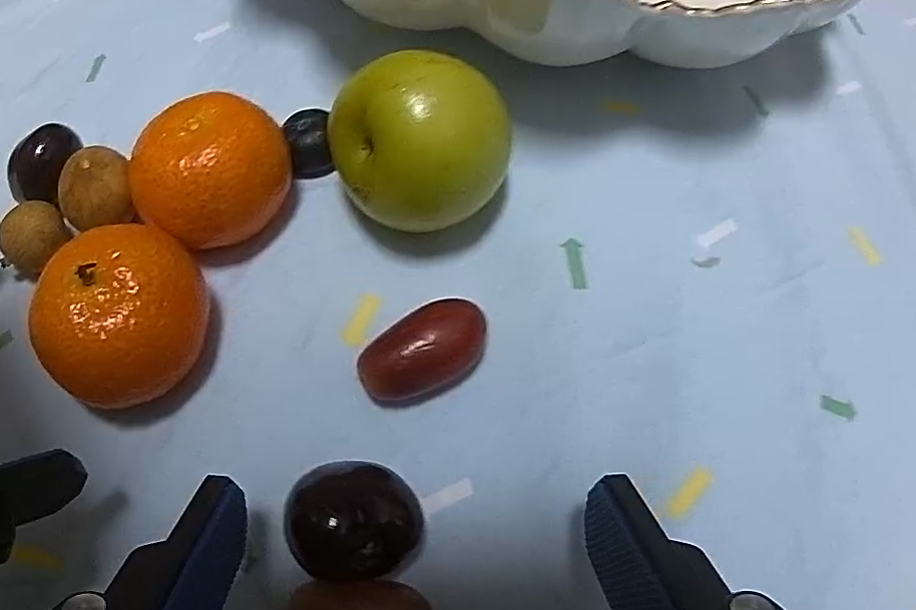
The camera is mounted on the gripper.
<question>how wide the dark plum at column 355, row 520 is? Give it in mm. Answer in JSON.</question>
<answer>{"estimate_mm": 29}</answer>
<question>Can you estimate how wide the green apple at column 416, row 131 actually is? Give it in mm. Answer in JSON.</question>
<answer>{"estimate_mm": 46}</answer>
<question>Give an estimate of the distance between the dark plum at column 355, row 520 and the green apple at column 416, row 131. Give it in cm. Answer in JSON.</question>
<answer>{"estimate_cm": 8.8}</answer>
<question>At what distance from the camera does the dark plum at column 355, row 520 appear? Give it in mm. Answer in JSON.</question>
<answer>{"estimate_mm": 121}</answer>
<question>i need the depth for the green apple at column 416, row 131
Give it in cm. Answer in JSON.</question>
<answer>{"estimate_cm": 14.1}</answer>
